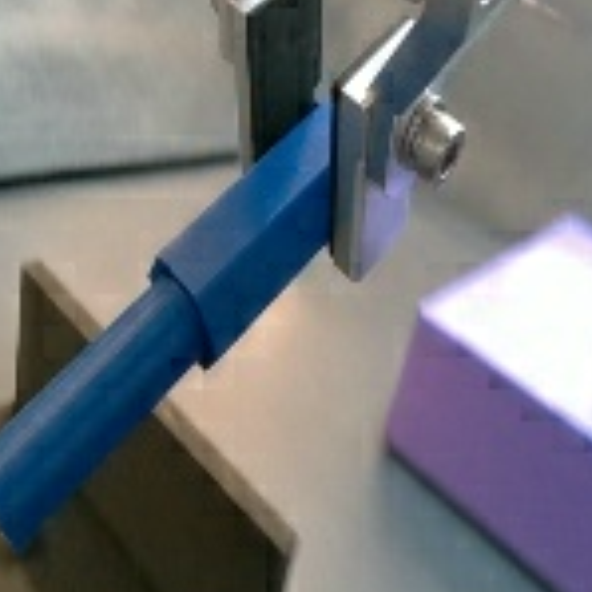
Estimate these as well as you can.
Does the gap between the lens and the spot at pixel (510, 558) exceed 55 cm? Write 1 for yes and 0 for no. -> 0
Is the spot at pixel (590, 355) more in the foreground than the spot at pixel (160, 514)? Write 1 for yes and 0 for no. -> 0
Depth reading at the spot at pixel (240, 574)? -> 15.8 cm
